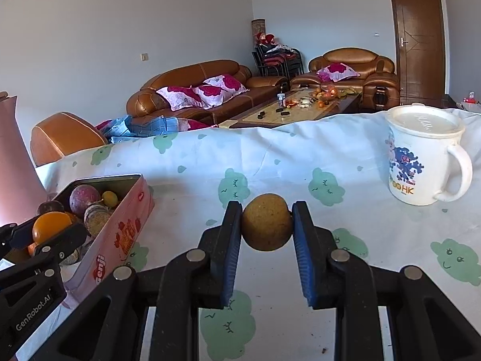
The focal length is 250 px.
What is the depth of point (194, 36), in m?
3.215
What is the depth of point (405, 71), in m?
3.529
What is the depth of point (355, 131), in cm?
34.5
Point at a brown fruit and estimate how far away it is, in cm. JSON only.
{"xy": [267, 222], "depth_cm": 10.5}
